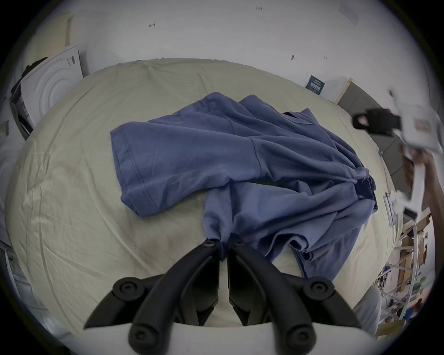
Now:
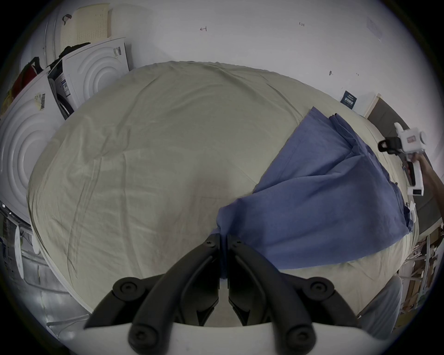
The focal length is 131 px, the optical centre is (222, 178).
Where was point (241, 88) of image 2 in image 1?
[154, 85]
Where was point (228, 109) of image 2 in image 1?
[118, 118]
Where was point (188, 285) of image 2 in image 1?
on the gripper
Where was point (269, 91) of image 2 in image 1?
[191, 82]
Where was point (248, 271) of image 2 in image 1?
on the gripper
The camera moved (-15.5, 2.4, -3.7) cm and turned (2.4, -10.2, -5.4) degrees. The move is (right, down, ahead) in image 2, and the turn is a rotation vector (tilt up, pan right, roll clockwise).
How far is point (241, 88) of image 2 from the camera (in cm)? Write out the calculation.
Match in image 1: (154, 85)
Lens distortion: too large to triangulate
Depth by eye ≈ 32.2 cm
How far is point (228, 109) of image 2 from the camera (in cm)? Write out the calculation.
Match in image 1: (118, 118)
Lens distortion: too large to triangulate
Depth by eye ≈ 24.3 cm
